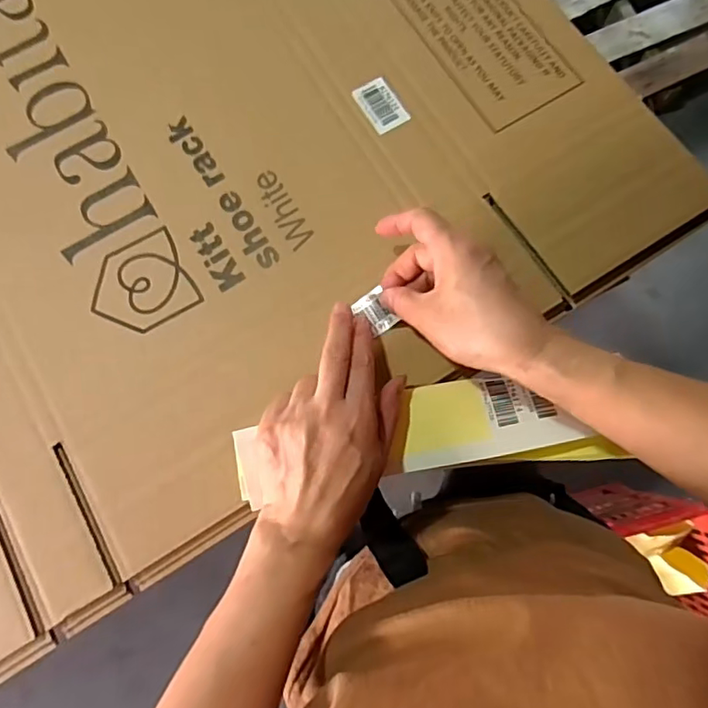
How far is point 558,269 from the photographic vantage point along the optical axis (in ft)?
1.35

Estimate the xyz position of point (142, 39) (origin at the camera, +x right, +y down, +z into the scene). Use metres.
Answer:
(-0.177, -0.266, 0.458)

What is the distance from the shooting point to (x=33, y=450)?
40.6cm

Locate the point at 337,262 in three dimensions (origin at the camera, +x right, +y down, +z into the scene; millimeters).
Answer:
(-12, -72, 428)

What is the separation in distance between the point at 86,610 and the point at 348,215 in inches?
12.94

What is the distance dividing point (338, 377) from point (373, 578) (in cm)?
17.6

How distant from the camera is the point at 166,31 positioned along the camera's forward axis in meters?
0.46

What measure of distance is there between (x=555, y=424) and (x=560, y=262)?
12.1cm

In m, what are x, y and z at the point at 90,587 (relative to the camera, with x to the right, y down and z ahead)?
(-0.172, 0.152, 0.387)

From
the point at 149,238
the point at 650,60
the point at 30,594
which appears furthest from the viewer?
the point at 650,60

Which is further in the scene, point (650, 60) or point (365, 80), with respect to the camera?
point (650, 60)

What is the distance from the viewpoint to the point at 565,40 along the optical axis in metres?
0.45

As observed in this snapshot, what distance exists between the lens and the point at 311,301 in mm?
426

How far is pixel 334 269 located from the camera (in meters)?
0.43

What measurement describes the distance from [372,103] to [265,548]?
345 mm

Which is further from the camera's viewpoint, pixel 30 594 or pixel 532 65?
pixel 532 65

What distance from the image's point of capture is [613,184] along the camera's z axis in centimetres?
40.8

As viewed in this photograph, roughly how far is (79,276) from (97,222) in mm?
46

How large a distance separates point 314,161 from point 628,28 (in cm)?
118.5

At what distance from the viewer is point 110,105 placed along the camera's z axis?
1.490 ft

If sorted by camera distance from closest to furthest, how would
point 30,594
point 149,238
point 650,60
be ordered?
1. point 30,594
2. point 149,238
3. point 650,60

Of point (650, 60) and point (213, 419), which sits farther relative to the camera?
point (650, 60)

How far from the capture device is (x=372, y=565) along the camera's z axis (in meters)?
0.46
